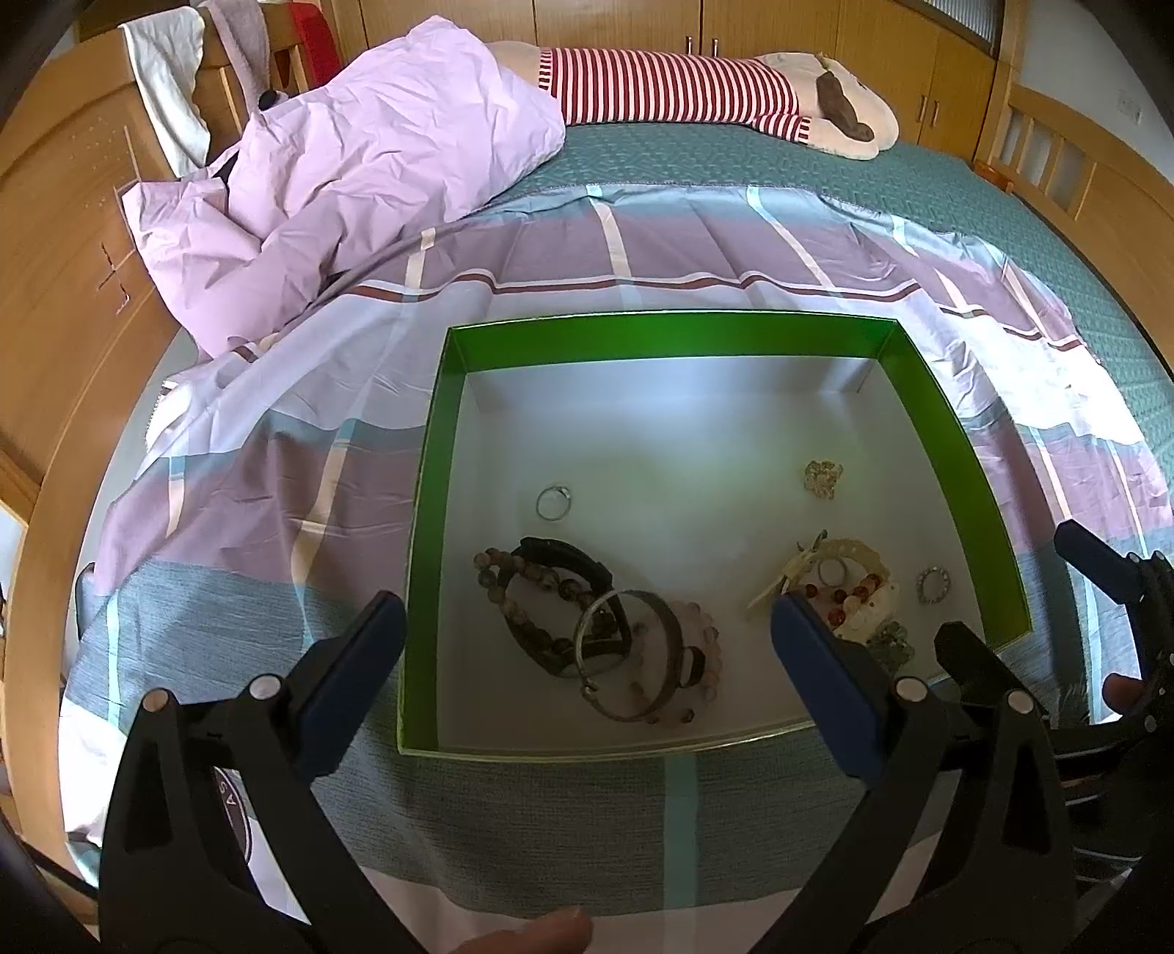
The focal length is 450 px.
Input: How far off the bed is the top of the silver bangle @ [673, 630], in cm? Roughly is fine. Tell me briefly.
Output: Its top is 2 centimetres up.
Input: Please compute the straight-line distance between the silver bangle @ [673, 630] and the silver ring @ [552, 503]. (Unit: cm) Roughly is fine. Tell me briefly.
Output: Best guess: 9 centimetres.
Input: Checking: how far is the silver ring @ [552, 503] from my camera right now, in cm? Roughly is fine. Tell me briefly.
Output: It's about 25 centimetres away.
